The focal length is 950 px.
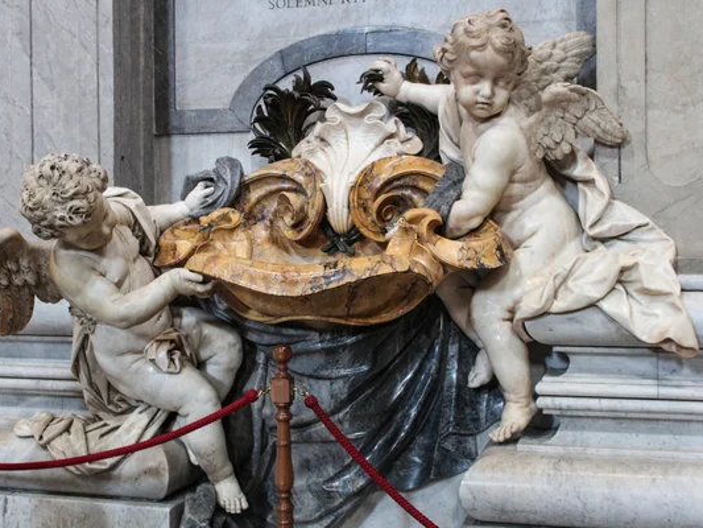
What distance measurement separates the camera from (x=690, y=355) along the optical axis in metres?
2.90

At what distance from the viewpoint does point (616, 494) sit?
9.47ft

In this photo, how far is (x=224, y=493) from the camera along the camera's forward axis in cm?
336

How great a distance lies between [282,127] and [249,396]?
4.49 ft

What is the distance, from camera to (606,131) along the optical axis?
3271 mm

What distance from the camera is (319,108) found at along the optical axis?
3.88 metres

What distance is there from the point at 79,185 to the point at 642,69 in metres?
1.94

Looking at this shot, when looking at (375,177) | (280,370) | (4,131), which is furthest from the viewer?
(4,131)

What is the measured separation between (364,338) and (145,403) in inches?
32.1

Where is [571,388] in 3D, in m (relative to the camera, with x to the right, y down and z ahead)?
(0.71, 0.40, 3.06)

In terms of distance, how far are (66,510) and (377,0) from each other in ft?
7.75

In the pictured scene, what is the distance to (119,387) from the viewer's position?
3.39 m

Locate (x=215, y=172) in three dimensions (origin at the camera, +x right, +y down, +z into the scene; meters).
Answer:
(-0.52, -0.35, 3.61)

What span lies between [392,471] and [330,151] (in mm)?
1234

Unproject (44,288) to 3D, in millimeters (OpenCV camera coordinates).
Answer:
(-1110, 88, 3433)

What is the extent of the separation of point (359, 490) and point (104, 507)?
2.94 feet

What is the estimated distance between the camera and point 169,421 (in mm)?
3422

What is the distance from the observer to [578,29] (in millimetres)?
3728

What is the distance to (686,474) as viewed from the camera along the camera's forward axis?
2.87 meters

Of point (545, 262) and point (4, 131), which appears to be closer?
point (545, 262)

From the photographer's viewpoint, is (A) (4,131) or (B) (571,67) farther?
(A) (4,131)

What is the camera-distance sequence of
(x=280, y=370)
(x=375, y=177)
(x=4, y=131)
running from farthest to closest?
(x=4, y=131), (x=375, y=177), (x=280, y=370)

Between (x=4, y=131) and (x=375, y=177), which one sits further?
(x=4, y=131)
